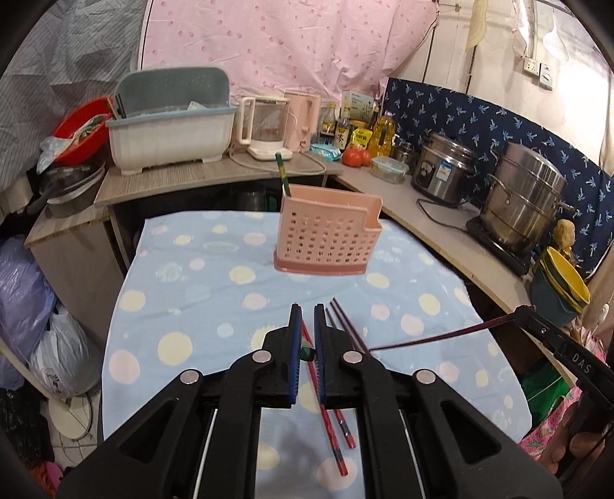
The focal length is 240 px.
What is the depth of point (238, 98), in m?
0.78
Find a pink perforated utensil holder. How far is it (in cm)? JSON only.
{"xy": [329, 231], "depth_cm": 39.0}
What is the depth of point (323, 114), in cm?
107.8
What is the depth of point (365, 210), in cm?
37.2
